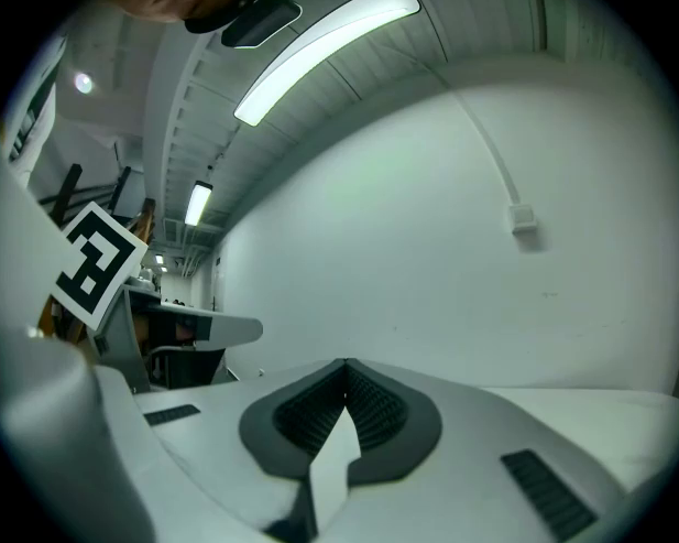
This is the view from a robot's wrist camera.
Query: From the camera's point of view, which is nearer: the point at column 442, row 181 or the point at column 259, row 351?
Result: Between the point at column 442, row 181 and the point at column 259, row 351, the one that comes first in depth is the point at column 442, row 181.
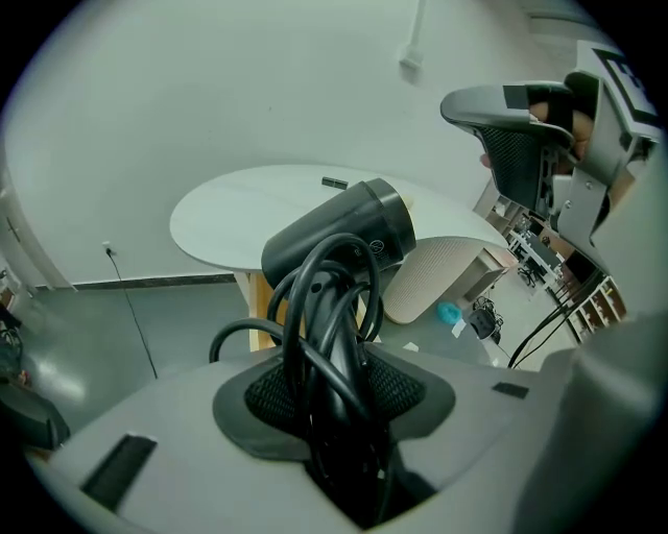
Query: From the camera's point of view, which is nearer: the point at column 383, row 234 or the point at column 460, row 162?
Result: Between the point at column 383, row 234 and the point at column 460, row 162, the one that comes first in depth is the point at column 383, row 234.
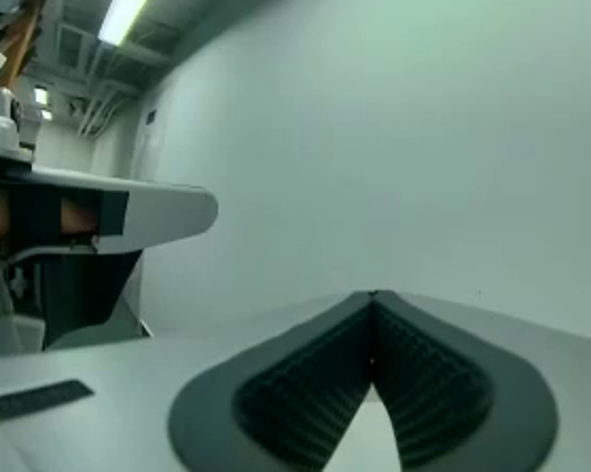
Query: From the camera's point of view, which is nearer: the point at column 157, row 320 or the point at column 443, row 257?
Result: Between the point at column 157, row 320 and the point at column 443, row 257, the one that comes first in depth is the point at column 443, row 257.
